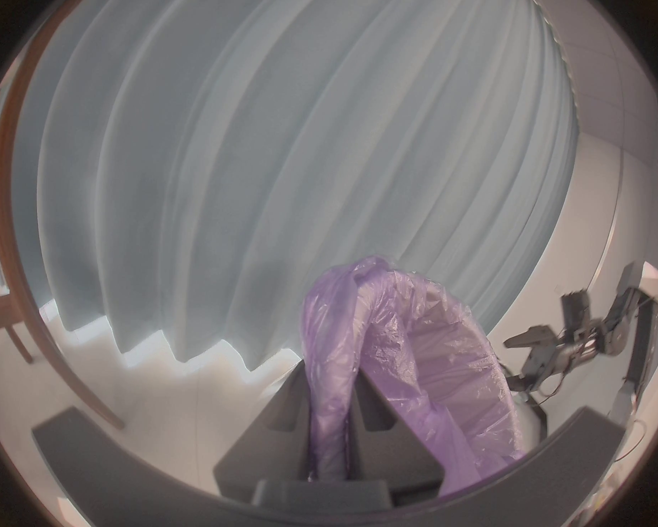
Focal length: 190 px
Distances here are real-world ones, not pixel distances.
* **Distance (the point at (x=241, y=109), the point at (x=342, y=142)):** 174 mm
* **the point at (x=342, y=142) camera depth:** 290 mm
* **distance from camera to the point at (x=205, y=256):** 292 mm
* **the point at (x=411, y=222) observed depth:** 411 mm
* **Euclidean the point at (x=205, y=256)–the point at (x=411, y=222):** 443 mm
